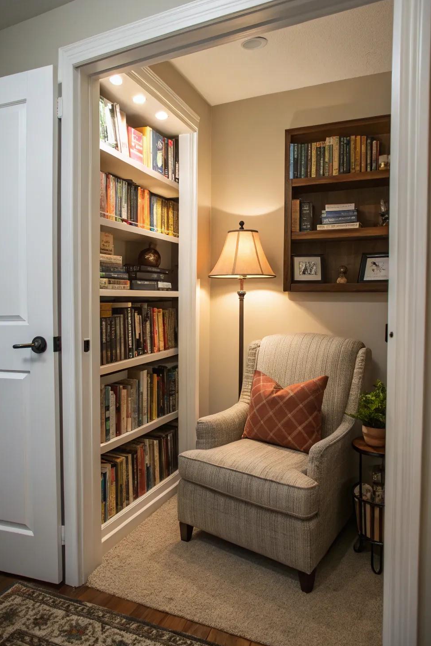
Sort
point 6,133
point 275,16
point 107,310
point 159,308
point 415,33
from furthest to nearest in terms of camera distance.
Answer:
point 159,308 > point 107,310 > point 6,133 > point 275,16 > point 415,33

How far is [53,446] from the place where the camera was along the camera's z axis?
1.79m

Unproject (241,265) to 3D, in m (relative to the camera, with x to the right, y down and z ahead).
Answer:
(0.16, -0.36, 2.65)

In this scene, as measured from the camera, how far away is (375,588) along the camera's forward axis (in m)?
1.85

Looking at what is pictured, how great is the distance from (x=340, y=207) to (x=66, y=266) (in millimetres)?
1687

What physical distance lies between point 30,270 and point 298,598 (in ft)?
5.74

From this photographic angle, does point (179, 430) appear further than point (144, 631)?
Yes

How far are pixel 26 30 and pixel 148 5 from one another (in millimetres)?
698

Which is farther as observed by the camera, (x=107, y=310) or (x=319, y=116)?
(x=319, y=116)

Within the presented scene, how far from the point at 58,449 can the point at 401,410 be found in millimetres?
1358

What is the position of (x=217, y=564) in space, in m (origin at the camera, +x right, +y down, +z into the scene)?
(0.01, 1.13, 2.02)

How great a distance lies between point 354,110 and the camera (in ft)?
8.87

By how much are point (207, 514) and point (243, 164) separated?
2276mm

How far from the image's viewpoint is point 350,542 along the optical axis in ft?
7.26

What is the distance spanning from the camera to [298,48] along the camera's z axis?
2.37 metres

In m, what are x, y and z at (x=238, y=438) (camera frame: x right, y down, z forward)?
(0.13, 0.66, 2.43)

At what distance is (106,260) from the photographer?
2.23 m

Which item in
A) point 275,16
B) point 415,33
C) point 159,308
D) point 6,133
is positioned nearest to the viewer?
point 415,33

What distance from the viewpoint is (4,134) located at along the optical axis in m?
1.82

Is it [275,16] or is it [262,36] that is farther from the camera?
[262,36]

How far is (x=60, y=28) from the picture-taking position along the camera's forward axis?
1.81 m

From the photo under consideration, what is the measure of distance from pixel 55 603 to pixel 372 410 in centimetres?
158

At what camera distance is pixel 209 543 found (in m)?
2.19
